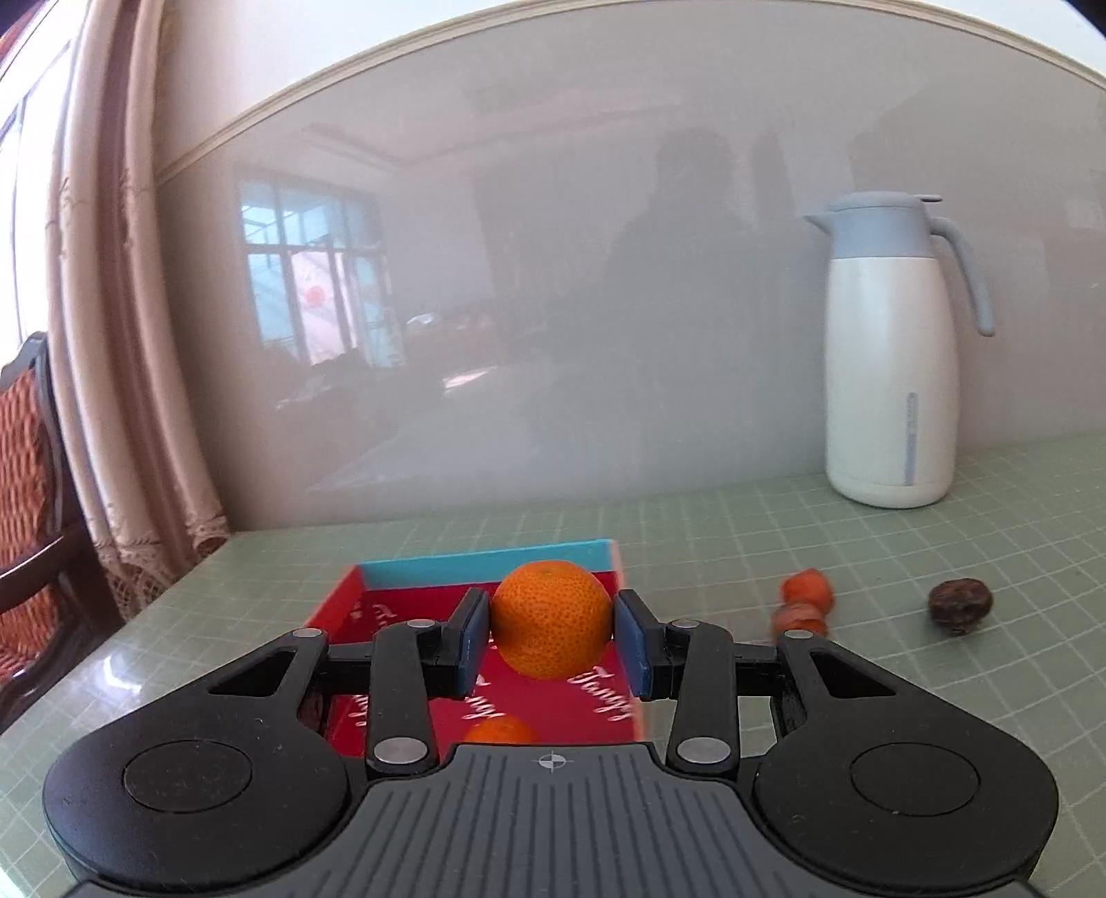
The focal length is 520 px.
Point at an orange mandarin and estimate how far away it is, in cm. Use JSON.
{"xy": [551, 617], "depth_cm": 13.3}
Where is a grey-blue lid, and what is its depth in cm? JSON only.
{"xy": [880, 233], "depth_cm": 31.5}
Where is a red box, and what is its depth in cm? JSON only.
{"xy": [588, 698], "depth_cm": 25.3}
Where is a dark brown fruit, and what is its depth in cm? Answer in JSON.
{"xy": [961, 605], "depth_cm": 21.2}
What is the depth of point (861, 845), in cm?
3.8
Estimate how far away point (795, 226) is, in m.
0.42
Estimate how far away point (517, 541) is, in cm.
44.5
